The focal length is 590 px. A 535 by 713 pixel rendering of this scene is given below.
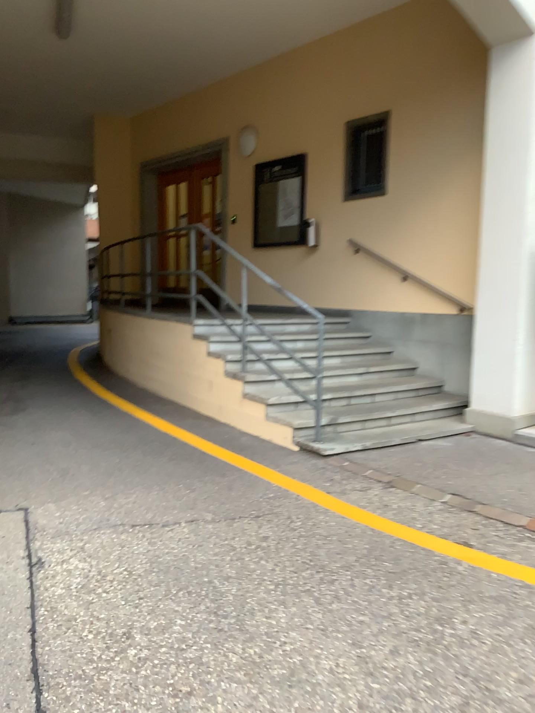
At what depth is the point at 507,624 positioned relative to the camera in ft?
7.84

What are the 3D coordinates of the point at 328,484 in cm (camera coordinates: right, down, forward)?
(41, 89, 386)

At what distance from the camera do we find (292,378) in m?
4.82

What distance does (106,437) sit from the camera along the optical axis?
459 centimetres

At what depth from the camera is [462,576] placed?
8.99 ft

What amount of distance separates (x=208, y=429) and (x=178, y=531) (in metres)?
1.85

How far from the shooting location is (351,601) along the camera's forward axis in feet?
8.25

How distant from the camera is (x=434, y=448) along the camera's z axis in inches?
181

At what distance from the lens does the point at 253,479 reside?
389 cm

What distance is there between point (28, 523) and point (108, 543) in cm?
48

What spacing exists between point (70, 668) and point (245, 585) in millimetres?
816

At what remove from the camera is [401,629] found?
7.64ft

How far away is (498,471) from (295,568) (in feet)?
6.64

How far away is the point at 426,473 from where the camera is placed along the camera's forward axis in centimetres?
408

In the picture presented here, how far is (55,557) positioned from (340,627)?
1.35 m

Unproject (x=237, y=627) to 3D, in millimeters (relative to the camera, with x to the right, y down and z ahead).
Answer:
(-116, 1089, 2311)

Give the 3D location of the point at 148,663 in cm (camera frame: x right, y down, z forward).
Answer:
(-42, 111, 209)
